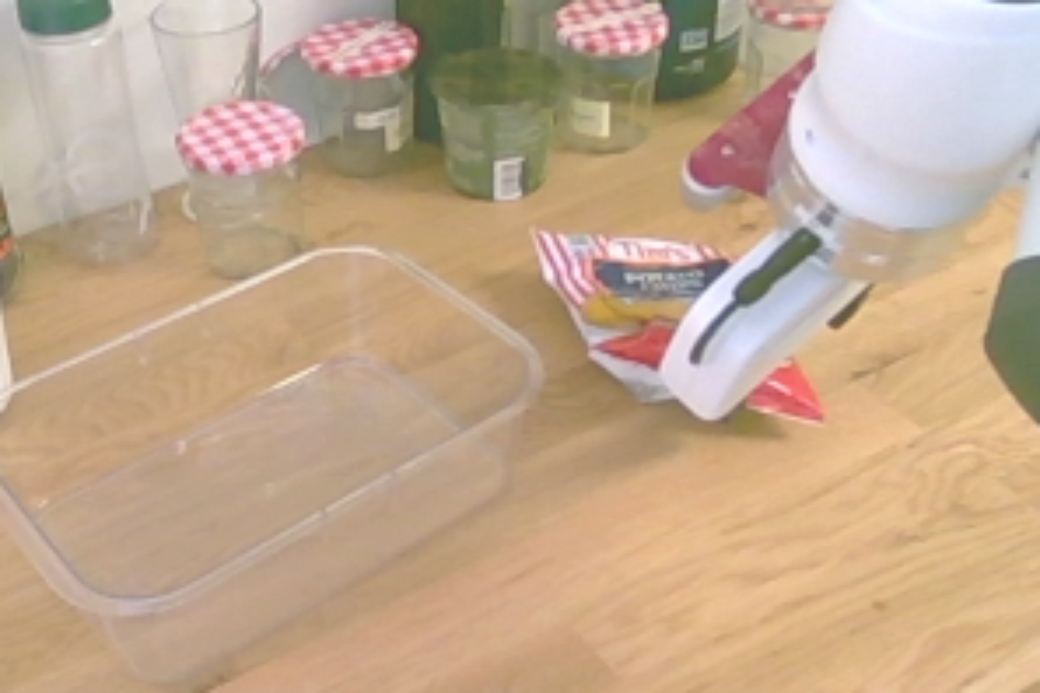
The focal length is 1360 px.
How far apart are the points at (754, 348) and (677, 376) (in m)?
0.045
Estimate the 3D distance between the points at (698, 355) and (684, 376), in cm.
2.8
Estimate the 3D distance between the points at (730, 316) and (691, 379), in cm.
4.9
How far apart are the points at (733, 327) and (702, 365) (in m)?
0.026
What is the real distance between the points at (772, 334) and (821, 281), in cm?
3.2
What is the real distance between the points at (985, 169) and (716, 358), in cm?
13.2
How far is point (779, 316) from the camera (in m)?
0.570
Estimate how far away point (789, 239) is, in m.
0.567
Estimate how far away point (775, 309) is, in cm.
57.1
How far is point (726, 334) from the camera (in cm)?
57.2
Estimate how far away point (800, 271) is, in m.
0.578
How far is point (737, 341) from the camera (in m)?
0.570
